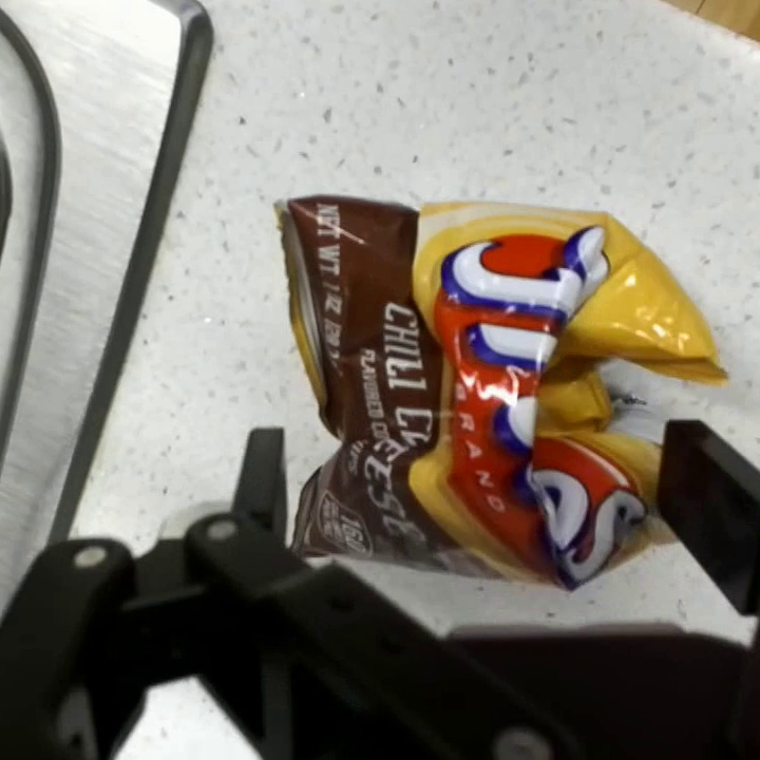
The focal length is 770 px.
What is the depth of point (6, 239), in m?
0.24
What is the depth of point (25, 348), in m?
0.25
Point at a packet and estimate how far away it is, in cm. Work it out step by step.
Position in the image: (485, 481)
Opposite edges: (487, 576), (504, 205)
Span in pixels = √((504 - 487)² + (576 - 205)²) = 371 px
True span ≈ 8.4 cm
Depth = focal length × true span / span in pixels = 770 × 8.4 / 371 = 17.4 cm
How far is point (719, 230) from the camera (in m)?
0.20
